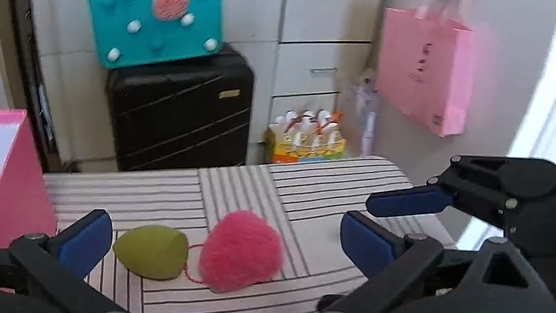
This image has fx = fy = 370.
Input: If the ratio of the length of the red plush ball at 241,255 to the length of the teal handbag were reported as less than 1, would that be an error?
Output: No
Input: If one were laid flat on top of the other, which could completely hide the other from above, the red plush ball or the teal handbag?
Output: The teal handbag
Input: A vertical line sweeps across the photo from right to left. Which does it reach last, the red plush ball or the teal handbag?
Output: The teal handbag
Input: If x were measured leftward from the right edge, which of the pink bag at 426,62 and the image centre would have the higher x, the object or the centre?
Output: The centre
Input: Suppose someone stood far beyond both objects, looking straight back toward the camera. Which would be nearer to them, the red plush ball or the teal handbag?
Output: The teal handbag
Input: If a detector's box for the teal handbag landed squarely on the red plush ball, is the box displaced to the right or left of where it belongs?
Output: Right
